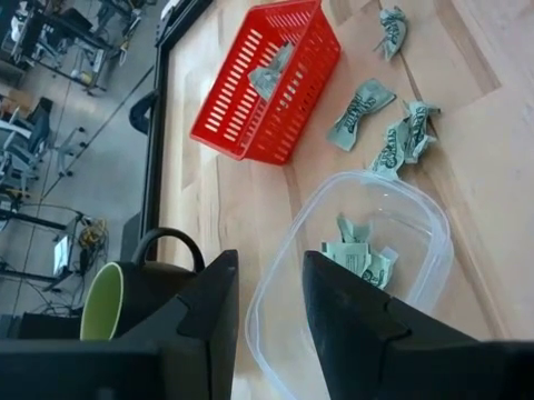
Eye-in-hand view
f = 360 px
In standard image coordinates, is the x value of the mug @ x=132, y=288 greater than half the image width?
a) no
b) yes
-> a)
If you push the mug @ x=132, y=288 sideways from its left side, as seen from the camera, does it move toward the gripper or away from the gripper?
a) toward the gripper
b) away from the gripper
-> a)
